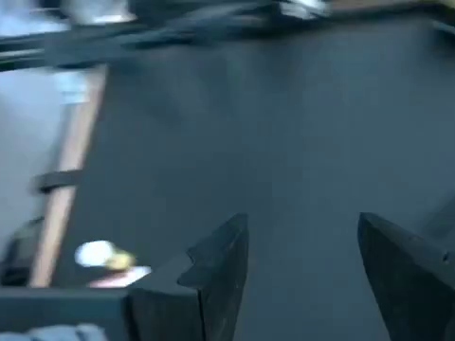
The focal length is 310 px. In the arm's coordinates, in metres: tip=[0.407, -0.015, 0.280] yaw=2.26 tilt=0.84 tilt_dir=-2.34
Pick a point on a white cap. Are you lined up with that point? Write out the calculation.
White cap: at (94, 254)
Spot straight below the gripper: (312, 298)
Offset right in the image ≈ -0.249 m
Offset up in the image ≈ 0.042 m
Image right, in the arm's axes = (cos(yaw), sin(yaw)) = (cos(2.26), sin(2.26)) = (-0.636, 0.772)
Image up, in the arm's axes = (-sin(yaw), cos(yaw)) = (-0.772, -0.636)
Move = offset right × image right + offset up × image up = -0.249 × (-0.636, 0.772) + 0.042 × (-0.772, -0.636) = (0.126, -0.219) m
Target = tip + move = (0.407, -0.015) + (0.126, -0.219) = (0.533, -0.234) m
Distance to move = √(0.126² + (-0.219)²) = 0.253 m
Lined up (within 0.02 m)? 0.253 ≥ 0.02, so no
